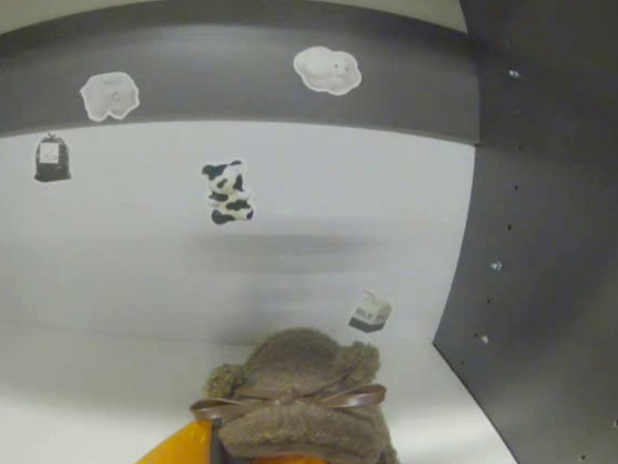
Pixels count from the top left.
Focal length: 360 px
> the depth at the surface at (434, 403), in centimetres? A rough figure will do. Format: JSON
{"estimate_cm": 23}
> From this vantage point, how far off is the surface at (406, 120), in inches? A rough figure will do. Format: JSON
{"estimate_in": 10}
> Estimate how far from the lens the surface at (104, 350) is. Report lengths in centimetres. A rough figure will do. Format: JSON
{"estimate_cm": 24}
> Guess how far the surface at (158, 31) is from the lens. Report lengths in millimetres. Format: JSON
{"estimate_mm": 209}
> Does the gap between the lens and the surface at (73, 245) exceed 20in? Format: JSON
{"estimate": false}
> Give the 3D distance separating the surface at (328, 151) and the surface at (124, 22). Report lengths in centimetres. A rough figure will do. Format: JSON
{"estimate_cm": 20}
